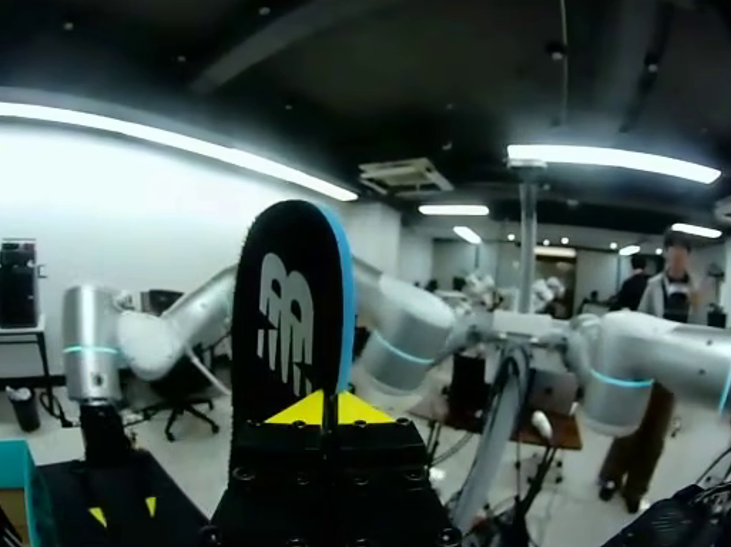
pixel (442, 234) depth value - 6.72 m
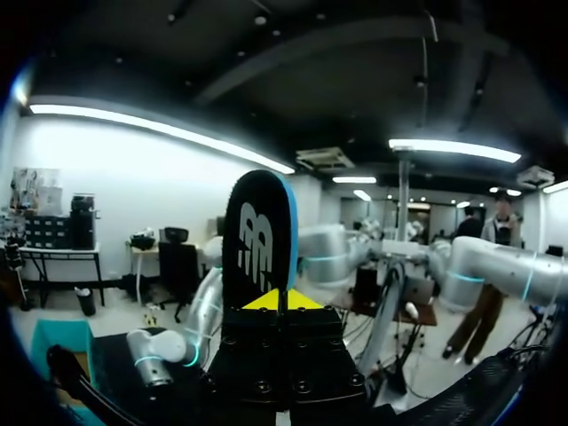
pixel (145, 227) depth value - 2.31 m
